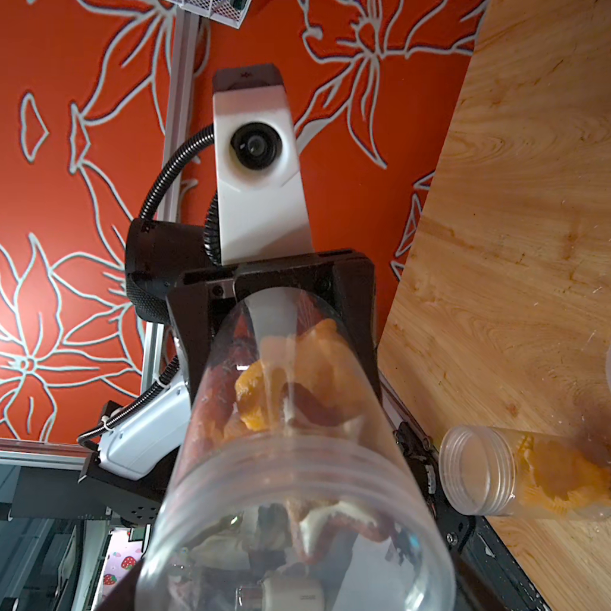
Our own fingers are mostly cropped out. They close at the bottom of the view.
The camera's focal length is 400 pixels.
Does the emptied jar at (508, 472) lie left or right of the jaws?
Right.
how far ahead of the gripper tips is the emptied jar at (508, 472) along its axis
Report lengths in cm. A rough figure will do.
Approximately 16 cm.
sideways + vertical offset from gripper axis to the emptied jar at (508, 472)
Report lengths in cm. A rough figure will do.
Right: 15 cm, down: 12 cm.
